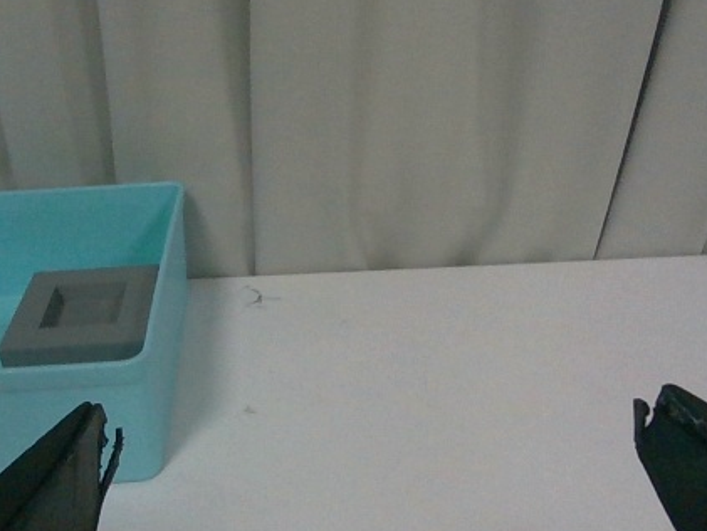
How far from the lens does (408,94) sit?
0.532 metres

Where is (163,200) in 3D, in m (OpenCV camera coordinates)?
(-0.159, -0.054, 0.547)

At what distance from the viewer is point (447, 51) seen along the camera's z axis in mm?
515

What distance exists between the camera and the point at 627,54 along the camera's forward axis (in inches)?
20.53

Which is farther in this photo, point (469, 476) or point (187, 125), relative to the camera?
point (187, 125)

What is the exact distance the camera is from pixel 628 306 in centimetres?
58.8

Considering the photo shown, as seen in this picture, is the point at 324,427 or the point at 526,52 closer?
the point at 324,427

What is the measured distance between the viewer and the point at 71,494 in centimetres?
8.4

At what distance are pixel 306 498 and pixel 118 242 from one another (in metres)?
0.282

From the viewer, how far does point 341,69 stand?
502 mm

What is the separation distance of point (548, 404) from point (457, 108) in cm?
23.8

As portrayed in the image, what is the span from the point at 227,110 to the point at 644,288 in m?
0.394

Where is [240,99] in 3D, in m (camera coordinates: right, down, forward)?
(-0.089, -0.130, 0.520)

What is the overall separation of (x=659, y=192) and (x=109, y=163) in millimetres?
476

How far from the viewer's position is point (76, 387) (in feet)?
1.155

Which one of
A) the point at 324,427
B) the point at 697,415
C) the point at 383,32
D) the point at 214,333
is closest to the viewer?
the point at 697,415

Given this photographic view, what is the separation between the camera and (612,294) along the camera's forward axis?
605mm

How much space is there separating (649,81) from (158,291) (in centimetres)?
41.3

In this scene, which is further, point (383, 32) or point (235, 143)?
point (235, 143)

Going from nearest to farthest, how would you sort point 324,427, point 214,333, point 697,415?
point 697,415, point 324,427, point 214,333

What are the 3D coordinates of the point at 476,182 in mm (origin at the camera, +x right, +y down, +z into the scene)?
(104, -72, 587)

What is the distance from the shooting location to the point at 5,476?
0.078m

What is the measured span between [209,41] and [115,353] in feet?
0.794
